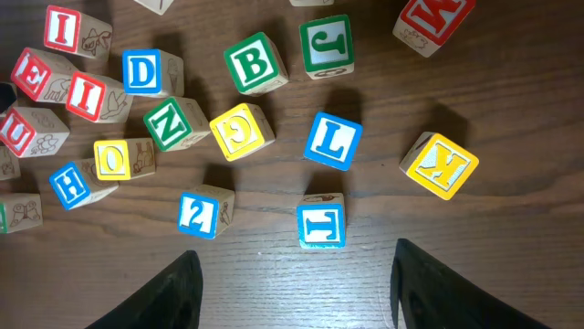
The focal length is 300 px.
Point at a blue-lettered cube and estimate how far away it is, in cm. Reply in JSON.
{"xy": [335, 132], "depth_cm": 18.3}
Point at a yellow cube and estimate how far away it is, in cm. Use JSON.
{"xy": [240, 127], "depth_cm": 19.5}
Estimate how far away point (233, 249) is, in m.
0.241
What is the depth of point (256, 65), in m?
0.188
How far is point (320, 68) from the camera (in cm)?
18.0
